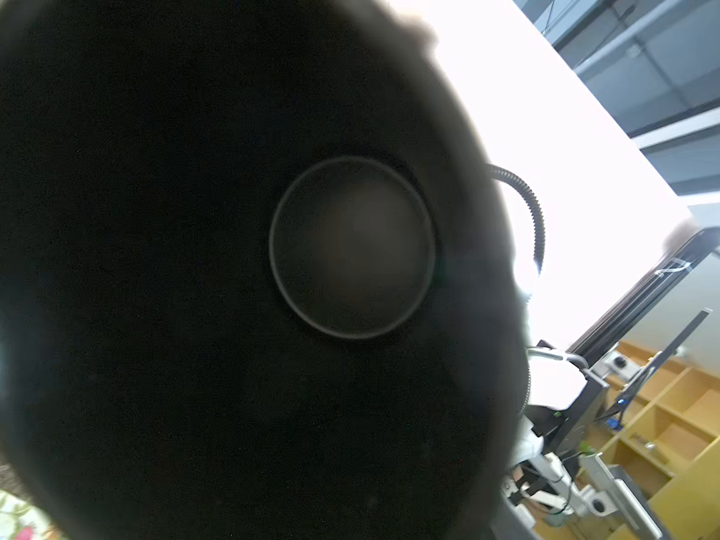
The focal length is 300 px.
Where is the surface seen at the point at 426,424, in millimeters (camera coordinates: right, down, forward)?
(16, 34, 72)

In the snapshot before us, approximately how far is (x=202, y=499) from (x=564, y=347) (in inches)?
34.04

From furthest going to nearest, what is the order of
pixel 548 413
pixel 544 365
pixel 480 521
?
pixel 548 413
pixel 544 365
pixel 480 521

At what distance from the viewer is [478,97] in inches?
26.98

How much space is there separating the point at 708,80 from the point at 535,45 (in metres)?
2.370

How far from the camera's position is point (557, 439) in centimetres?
41.3

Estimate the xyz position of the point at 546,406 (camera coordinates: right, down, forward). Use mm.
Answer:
(247, 168, 406)

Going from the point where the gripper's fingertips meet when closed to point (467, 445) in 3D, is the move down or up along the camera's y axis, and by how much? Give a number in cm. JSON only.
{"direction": "up", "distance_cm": 2.1}

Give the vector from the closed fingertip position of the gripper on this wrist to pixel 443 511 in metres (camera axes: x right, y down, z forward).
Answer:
(0.018, -0.012, -0.041)

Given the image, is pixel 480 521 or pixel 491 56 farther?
pixel 491 56

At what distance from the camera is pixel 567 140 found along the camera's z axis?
2.280 feet

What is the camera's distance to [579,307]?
72.8 cm

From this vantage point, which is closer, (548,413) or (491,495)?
(491,495)

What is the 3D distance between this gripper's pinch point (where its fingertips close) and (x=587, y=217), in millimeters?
827

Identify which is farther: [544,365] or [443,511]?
[544,365]

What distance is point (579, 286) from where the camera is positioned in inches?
28.48

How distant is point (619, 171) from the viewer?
70.1cm

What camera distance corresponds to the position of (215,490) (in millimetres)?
64

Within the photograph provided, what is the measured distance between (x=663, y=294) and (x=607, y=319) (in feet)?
0.424

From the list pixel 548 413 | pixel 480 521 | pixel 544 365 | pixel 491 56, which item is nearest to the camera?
pixel 480 521

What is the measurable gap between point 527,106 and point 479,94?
0.369 ft

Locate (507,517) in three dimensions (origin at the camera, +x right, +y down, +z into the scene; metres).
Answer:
(0.036, 0.057, 0.075)

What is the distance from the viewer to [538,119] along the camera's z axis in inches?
27.18

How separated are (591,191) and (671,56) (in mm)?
2354

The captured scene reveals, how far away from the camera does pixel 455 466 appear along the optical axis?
57mm

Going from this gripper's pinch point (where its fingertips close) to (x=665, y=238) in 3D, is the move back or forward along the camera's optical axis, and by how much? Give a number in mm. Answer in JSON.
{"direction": "forward", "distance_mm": 620}

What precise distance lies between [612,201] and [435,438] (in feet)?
2.857
